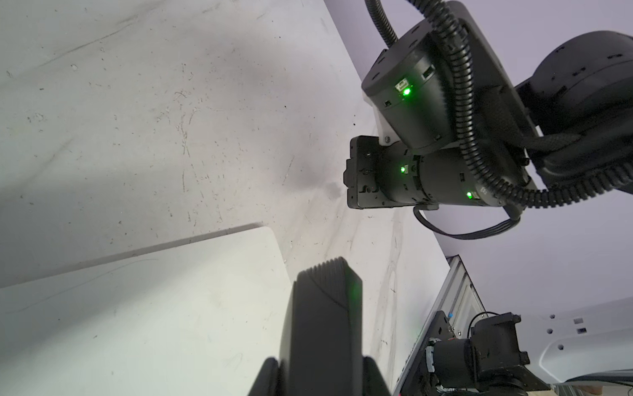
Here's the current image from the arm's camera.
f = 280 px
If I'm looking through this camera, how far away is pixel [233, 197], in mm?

302mm.

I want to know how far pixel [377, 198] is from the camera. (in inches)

11.0in.

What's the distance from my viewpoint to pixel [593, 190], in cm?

15.0cm.

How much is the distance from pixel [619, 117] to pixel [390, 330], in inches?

13.5in.

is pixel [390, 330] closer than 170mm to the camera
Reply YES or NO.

NO.

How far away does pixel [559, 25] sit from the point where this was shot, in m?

0.503m.

